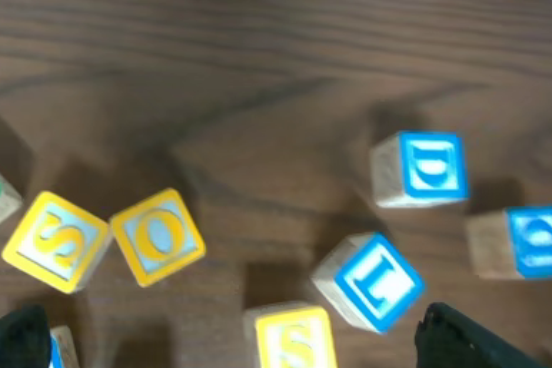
Give the sideways direction in the photo in which the pale yellow-faced cube at [286, 328] must be moved to align with the gripper.
Left.
Going by the image alone, is the pale yellow-faced cube at [286, 328] on the right or the left of the yellow cube at [60, 239]?
Right.
If the robot picked up the yellow cube at [60, 239] and carried it over to the pale yellow-faced cube at [286, 328], would it move up or down in the image?
Down.
